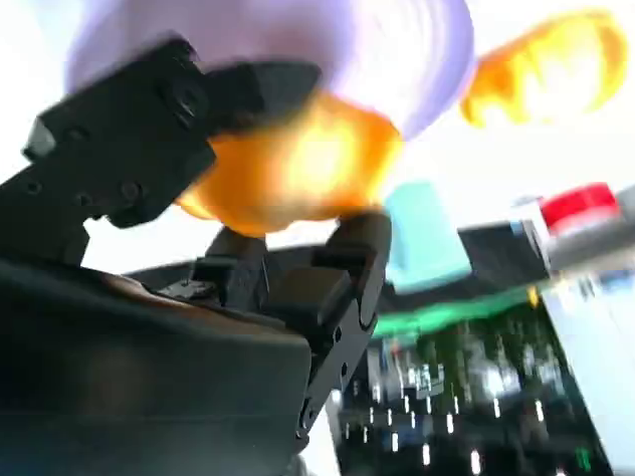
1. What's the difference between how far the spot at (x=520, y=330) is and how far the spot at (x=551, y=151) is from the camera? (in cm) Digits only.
327.9
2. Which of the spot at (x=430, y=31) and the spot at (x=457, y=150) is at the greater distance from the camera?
spot at (x=457, y=150)
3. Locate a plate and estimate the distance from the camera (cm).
(x=377, y=46), 19.5 cm
